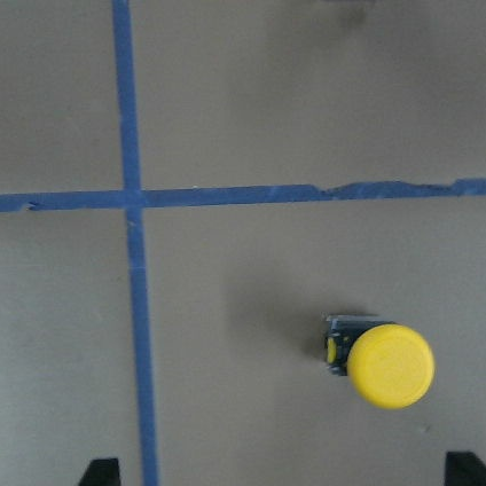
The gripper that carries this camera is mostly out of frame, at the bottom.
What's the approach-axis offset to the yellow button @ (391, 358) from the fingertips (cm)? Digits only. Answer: 8
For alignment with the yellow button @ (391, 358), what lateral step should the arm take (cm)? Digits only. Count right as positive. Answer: 6
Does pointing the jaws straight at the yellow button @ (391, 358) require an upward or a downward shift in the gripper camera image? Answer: up
